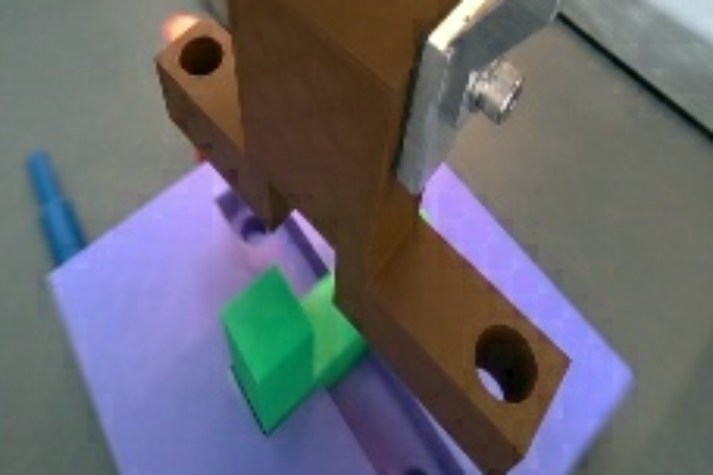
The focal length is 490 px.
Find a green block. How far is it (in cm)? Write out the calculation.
Pixel: (270, 335)
Opposite edges: (243, 295), (299, 400)
Size in the image = √((299 − 243)² + (400 − 295)²) = 119 px
Physical size ≈ 5.2 cm
Distance from the camera = focal length × physical size / size in the image = 490 × 5.2 / 119 = 21.4 cm
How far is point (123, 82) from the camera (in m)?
0.429
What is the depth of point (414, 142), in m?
0.126
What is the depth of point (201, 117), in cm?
21.2
